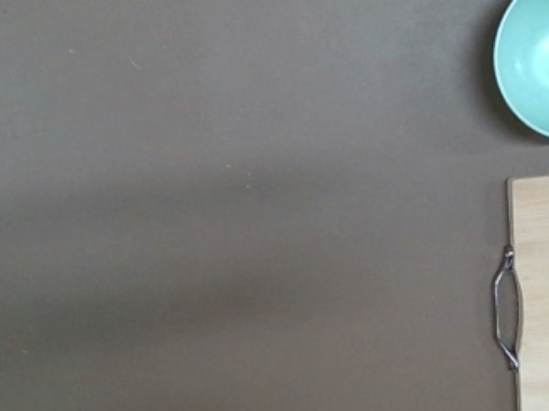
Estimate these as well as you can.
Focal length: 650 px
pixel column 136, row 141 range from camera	0.576m
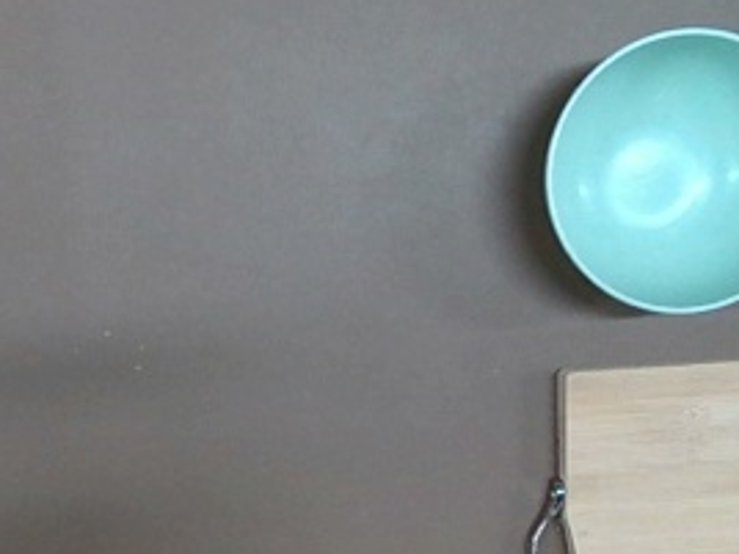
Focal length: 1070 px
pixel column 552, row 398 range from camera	0.588m
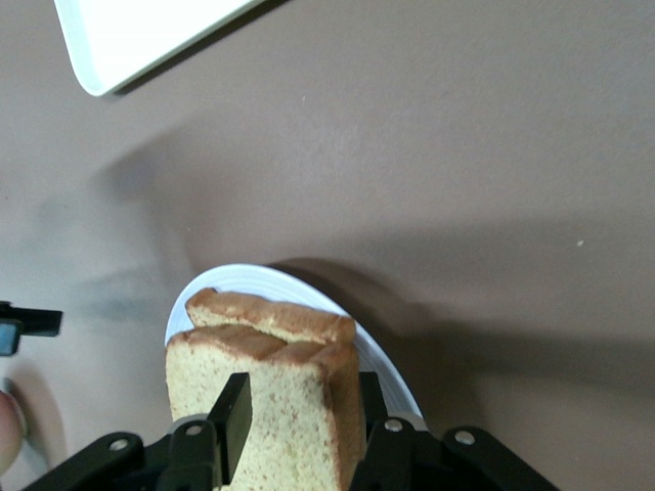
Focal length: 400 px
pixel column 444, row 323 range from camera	0.204m
